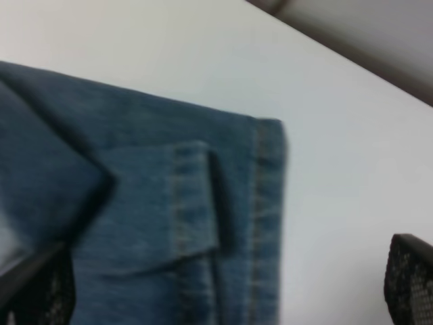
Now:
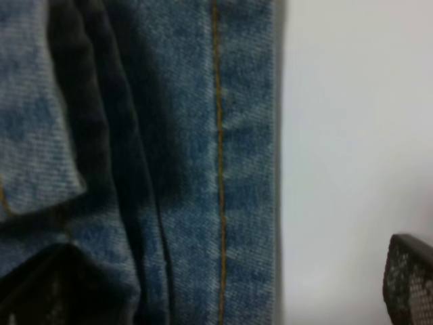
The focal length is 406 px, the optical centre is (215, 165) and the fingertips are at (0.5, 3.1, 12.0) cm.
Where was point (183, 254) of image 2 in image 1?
[230, 284]
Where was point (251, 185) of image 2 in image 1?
[269, 247]
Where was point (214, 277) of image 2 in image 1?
[247, 296]
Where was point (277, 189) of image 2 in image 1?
[281, 249]
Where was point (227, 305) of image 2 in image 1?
[254, 313]
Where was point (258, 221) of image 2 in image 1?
[272, 266]
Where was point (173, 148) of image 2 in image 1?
[231, 228]
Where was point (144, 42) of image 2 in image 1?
[221, 172]
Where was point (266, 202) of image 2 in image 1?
[276, 256]
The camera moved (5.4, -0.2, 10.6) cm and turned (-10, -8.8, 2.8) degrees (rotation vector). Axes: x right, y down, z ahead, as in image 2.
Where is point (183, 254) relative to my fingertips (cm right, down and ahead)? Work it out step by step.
Match in image 1: (230, 284)
Lens distortion: small
With the camera's turn undone = (230, 284) rotated by (10, 8.8, -2.8) degrees = (296, 209)
Disparity in x = 296 − 183 = 113 px
Pixels from centre = 296 − 215 = 81 px
Depth = (focal length × move right − pixels from centre × move ahead) / disparity = (406 × 5.4 − 81 × 10.6) / 113 = (2192.4 − 858.6) / 113 = 1333.8 / 113 = 11.8 cm
Right of the camera = (x − centre x) × depth / focal length = (183 − 215) × 11.8 / 406 = -0.9 cm
Down from the camera = (y − centre y) × depth / focal length = (254 − 165) × 11.8 / 406 = 2.6 cm
Offset = (right, down, depth) − fingertips = (-0.9, 2.6, 11.8) − (0.5, 3.1, 12.0) = (-1.4, -0.5, -0.2) cm
Between the fingers? yes
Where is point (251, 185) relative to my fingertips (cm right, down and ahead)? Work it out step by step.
Match in image 1: (269, 247)
Lens distortion: small
With the camera's turn undone = (269, 247) rotated by (10, 8.8, -2.8) degrees = (335, 172)
Disparity in x = 335 − 251 = 84 px
Pixels from centre = 335 − 215 = 120 px
Depth = (focal length × move right − pixels from centre × move ahead) / disparity = (406 × 5.4 − 120 × 10.6) / 84 = (2192.4 − 1272) / 84 = 920.4 / 84 = 11.0 cm
Right of the camera = (x − centre x) × depth / focal length = (251 − 215) × 11.0 / 406 = 1.0 cm
Down from the camera = (y − centre y) × depth / focal length = (185 − 165) × 11.0 / 406 = 0.5 cm
Offset = (right, down, depth) − fingertips = (1.0, 0.5, 11.0) − (0.5, 3.1, 12.0) = (0.5, -2.6, -1.0) cm
Between the fingers? no
